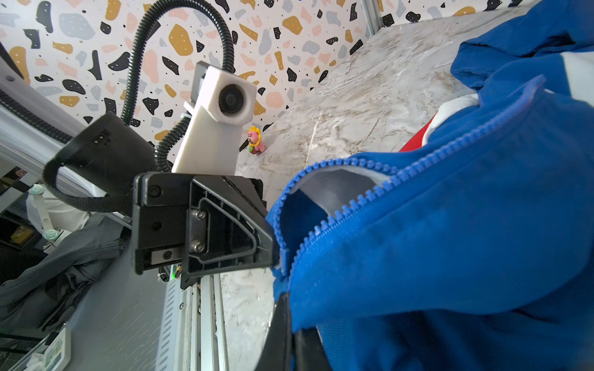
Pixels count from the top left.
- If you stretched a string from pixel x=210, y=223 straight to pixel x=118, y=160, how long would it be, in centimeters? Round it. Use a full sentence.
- The straight-line distance between pixel x=210, y=223 and pixel x=118, y=160 is 11 cm.
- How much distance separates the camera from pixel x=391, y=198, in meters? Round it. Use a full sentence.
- In camera coordinates, pixel x=391, y=198 has a depth of 0.08 m.
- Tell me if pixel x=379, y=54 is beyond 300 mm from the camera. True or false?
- true
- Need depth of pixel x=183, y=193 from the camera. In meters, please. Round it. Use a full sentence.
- Pixel x=183, y=193 lies at roughly 0.14 m from the camera.
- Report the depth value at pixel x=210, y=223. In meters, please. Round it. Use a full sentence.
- The distance from the camera to pixel x=210, y=223 is 0.14 m.
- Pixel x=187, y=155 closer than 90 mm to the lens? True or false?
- false
